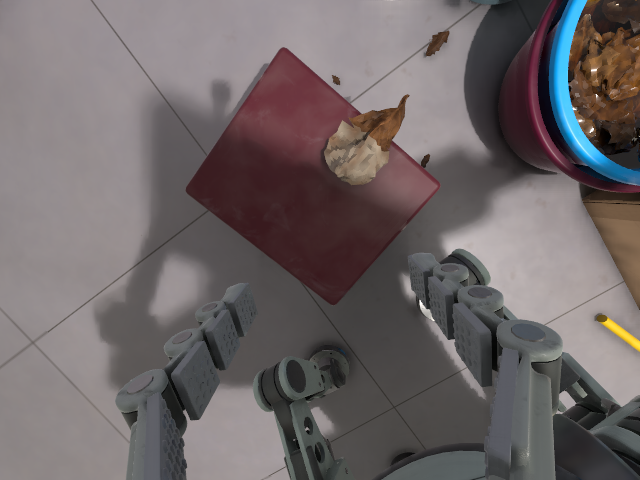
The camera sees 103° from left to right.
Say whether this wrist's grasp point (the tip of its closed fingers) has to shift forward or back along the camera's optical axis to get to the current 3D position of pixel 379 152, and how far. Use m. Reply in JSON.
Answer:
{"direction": "forward", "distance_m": 0.154}

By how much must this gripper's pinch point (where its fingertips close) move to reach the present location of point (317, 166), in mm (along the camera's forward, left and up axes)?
(173, 8, 123)

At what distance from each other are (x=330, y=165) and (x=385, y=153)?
2.81 inches

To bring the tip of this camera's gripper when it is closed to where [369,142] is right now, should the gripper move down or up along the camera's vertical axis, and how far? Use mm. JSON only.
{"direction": "up", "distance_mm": 144}

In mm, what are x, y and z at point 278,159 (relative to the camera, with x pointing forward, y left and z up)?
(320, 52, 101)

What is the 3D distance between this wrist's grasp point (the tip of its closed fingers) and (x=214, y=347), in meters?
0.064

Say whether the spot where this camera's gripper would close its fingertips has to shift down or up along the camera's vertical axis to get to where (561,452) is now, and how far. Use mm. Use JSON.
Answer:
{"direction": "down", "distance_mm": 112}

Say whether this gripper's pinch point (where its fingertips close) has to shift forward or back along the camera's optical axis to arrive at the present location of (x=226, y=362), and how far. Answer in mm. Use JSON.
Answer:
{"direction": "back", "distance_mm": 28}

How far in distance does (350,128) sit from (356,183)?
7.2 cm

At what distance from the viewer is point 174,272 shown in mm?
545

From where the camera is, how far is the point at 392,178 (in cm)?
31.9

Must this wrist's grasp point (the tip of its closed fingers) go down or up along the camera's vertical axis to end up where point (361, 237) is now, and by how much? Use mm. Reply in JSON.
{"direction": "up", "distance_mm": 34}

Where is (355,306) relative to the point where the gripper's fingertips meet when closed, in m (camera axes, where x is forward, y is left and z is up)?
(0.399, -0.071, -0.112)

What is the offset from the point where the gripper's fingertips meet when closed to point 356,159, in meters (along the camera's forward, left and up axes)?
(0.145, -0.037, 0.123)

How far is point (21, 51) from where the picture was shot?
473 mm

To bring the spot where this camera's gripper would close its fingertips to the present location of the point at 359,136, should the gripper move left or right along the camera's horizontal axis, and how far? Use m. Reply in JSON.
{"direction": "right", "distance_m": 0.043}

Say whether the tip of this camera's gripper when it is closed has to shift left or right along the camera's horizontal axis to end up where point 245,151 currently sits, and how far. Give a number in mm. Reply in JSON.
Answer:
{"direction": "left", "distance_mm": 99}

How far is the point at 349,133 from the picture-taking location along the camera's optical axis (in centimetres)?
31.0

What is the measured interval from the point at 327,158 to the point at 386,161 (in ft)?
0.245

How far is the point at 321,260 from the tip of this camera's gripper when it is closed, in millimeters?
196
